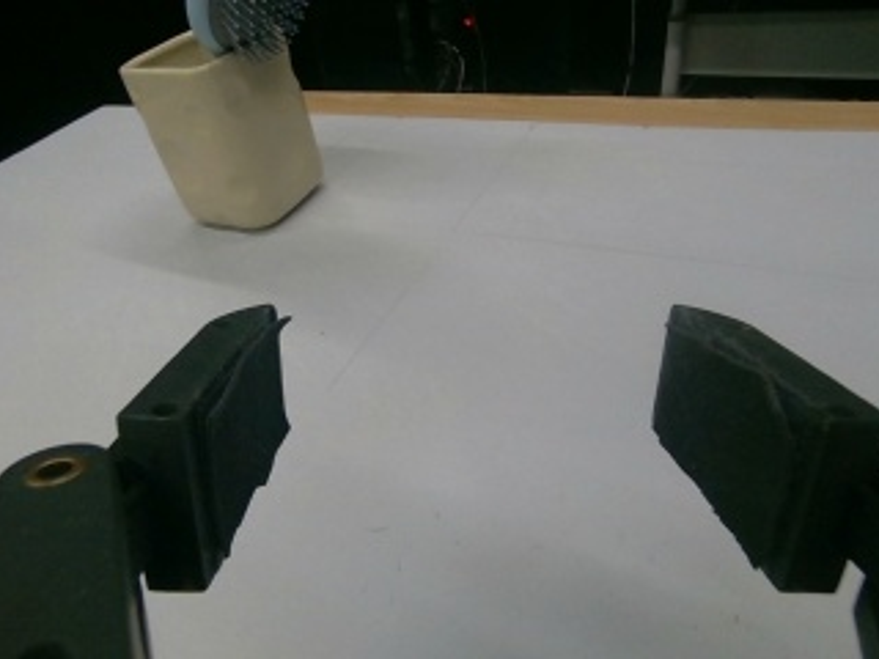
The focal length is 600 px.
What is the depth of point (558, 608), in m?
0.184
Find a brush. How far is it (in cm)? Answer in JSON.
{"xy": [245, 28], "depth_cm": 31.5}
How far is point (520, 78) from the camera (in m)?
1.796
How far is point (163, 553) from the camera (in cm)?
7.3
